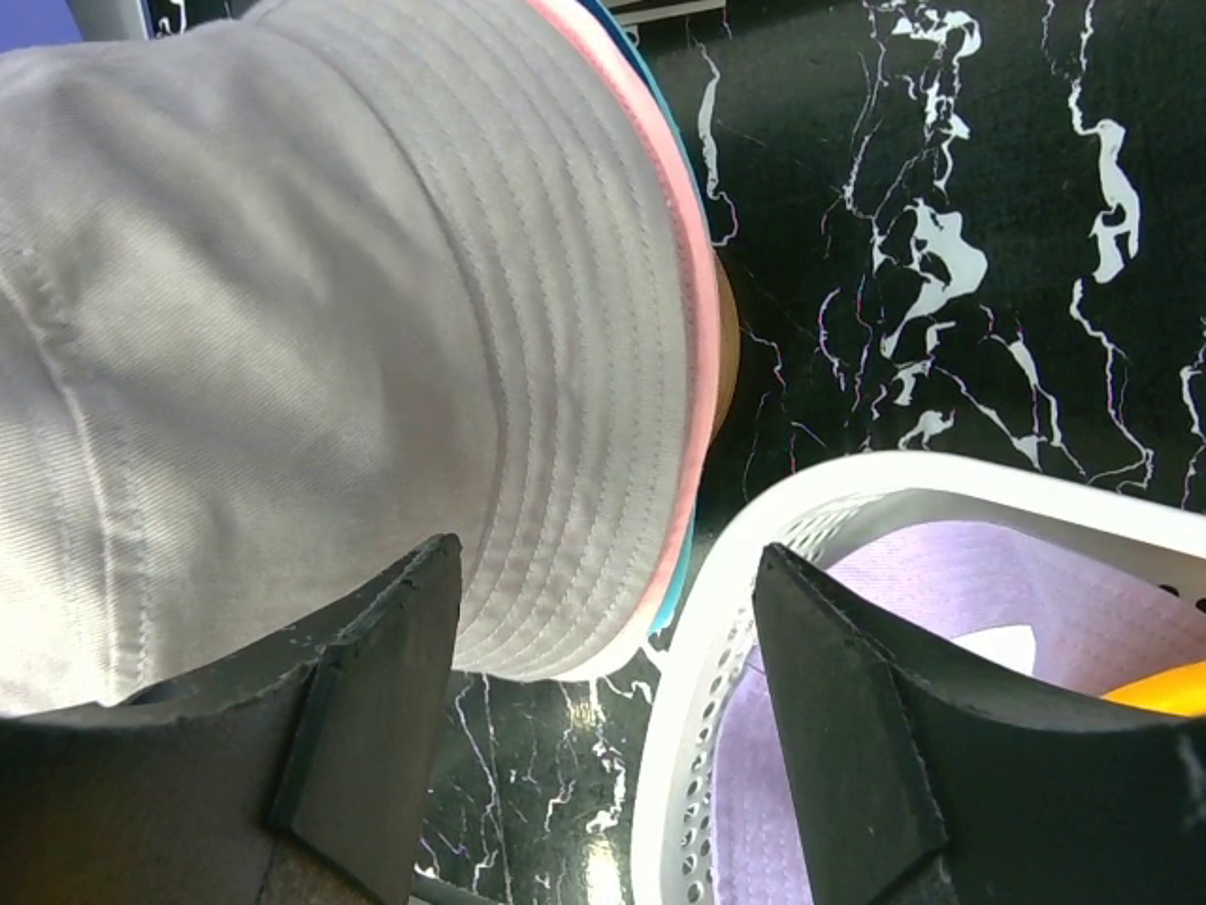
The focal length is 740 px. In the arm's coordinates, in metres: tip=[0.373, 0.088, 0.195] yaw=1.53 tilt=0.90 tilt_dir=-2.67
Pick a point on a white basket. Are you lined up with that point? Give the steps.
White basket: at (835, 508)
Going straight down, the gripper lands at: (766, 491)
Error right in the picture ≈ 0.015 m
Error up in the picture ≈ -0.007 m
Picture right, in the arm's axes = (cos(yaw), sin(yaw)) = (cos(1.53), sin(1.53)) = (0.041, 0.999)
Picture up, in the arm's axes = (-sin(yaw), cos(yaw)) = (-0.999, 0.041)
Move = error right × picture right + error up × picture up = 0.015 × (0.041, 0.999) + (-0.007) × (-0.999, 0.041) = (0.008, 0.015) m
Goal = tip + move = (0.373, 0.088) + (0.008, 0.015) = (0.381, 0.103) m
Distance to move = √(0.008² + 0.015²) = 0.017 m
Lined up (within 0.02 m)? 0.017 < 0.02, so yes
